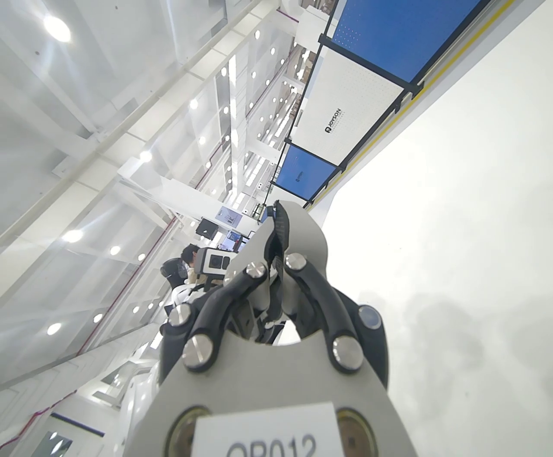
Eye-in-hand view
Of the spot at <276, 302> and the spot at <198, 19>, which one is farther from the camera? The spot at <198, 19>
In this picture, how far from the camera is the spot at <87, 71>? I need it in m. 3.03 m
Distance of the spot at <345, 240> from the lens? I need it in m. 0.46 m
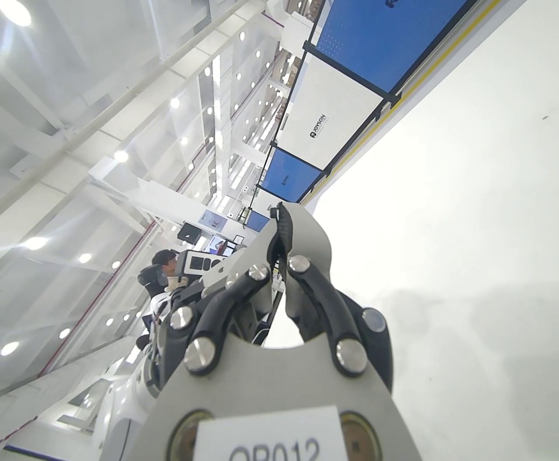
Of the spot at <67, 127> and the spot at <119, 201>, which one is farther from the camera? The spot at <119, 201>
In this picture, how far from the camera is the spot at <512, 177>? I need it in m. 0.17 m
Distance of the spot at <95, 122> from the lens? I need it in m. 3.38 m
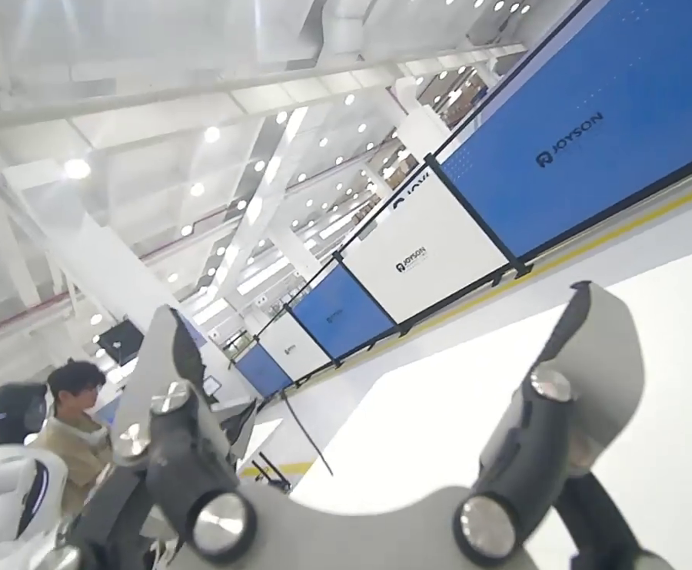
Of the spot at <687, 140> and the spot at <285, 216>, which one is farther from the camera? The spot at <285, 216>
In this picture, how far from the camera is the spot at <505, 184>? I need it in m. 2.30 m
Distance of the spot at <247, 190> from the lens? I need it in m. 6.47 m
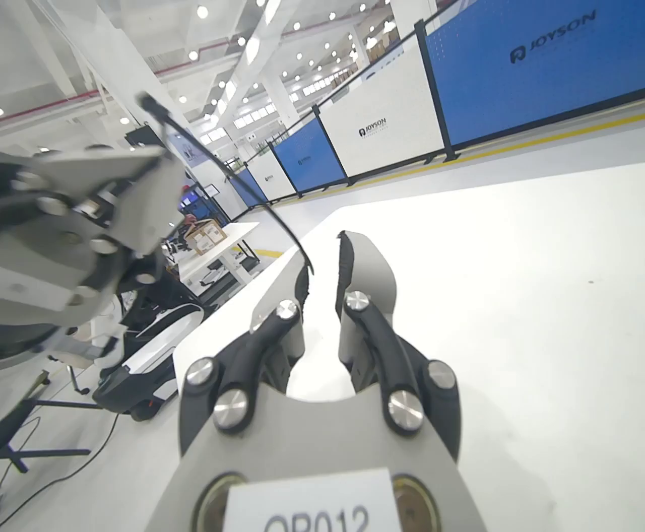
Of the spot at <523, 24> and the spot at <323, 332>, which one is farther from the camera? The spot at <523, 24>
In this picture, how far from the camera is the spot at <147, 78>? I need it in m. 2.92 m
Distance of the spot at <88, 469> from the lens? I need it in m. 1.38 m
